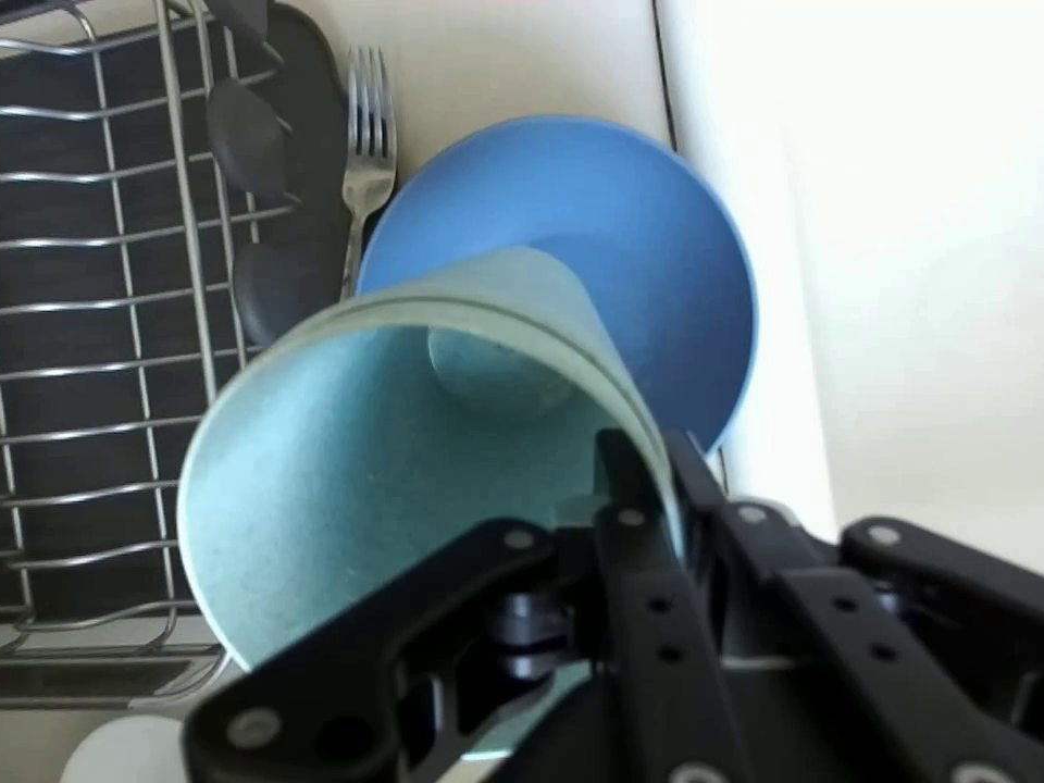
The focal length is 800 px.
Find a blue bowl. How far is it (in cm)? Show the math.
Location: (562, 186)
Opposite edges: (415, 175), (754, 327)
Size in pixels = sqrt((754 - 415)**2 + (327 - 175)**2) = 372 px
True size ~ 15.3 cm
Depth = focal length * true size / size in pixels = 800 * 15.3 / 372 = 32.9 cm
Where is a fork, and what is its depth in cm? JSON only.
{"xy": [369, 177], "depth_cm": 38.9}
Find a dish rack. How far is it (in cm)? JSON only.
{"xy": [25, 349], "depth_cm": 41.6}
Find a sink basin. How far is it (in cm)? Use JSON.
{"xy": [929, 145], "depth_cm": 50.6}
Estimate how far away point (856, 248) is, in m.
0.519
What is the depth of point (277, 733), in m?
0.084
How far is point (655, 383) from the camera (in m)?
0.365
